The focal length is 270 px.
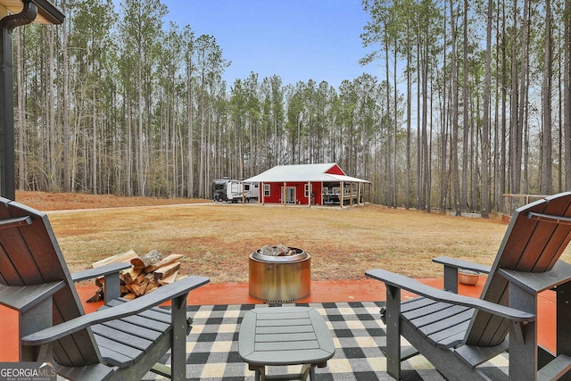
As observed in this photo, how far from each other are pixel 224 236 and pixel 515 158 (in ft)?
39.6

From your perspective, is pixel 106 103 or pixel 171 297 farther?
pixel 106 103

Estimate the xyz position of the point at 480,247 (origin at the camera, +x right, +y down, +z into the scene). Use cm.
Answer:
(438, 128, 605)

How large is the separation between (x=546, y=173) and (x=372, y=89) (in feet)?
57.4

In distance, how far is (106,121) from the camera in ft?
75.0

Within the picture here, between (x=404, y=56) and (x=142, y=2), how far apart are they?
56.5 ft

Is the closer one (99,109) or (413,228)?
(413,228)

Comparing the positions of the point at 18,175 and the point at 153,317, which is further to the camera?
the point at 18,175

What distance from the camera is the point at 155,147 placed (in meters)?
26.0

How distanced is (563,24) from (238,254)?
56.4 ft

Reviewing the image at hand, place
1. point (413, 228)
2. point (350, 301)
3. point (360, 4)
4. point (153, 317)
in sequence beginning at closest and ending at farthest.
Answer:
point (153, 317)
point (350, 301)
point (413, 228)
point (360, 4)

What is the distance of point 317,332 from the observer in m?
1.33

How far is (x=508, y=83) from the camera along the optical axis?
14.5m

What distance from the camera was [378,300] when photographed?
110 inches

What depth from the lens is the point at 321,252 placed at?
555 centimetres

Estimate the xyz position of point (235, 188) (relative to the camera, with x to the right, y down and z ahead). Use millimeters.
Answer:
(-3941, -142, 21469)

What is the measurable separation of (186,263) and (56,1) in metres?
18.3

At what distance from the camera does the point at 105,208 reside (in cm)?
1368

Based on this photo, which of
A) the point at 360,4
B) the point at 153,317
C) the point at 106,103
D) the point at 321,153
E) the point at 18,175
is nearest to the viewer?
the point at 153,317

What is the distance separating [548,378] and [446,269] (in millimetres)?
854

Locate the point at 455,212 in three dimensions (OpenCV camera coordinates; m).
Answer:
(8.87, 1.16, 14.07)

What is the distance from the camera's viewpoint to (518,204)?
9414 millimetres

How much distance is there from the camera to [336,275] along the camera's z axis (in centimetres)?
397
